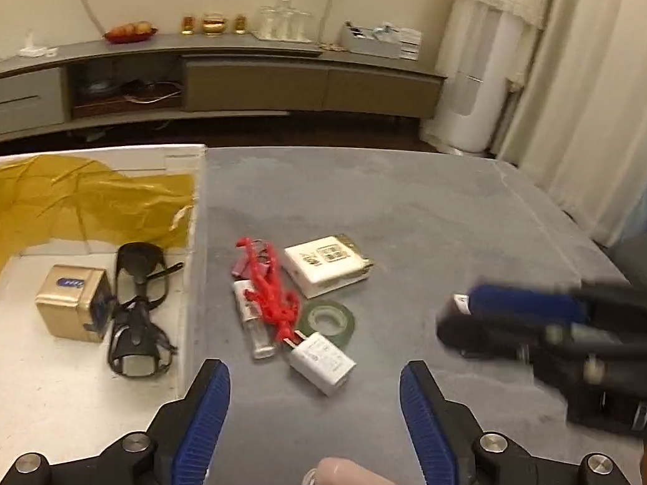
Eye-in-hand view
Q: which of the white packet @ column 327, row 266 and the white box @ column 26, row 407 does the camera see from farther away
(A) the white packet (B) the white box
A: (A) the white packet
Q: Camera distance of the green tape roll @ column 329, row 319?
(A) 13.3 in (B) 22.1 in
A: (A) 13.3 in
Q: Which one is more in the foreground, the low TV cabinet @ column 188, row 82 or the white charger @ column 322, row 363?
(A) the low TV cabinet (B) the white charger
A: (B) the white charger
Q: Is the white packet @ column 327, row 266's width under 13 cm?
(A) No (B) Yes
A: (B) Yes
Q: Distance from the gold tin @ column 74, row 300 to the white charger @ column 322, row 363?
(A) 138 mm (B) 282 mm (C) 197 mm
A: (C) 197 mm
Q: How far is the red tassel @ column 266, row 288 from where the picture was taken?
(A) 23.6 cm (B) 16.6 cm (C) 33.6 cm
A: (C) 33.6 cm
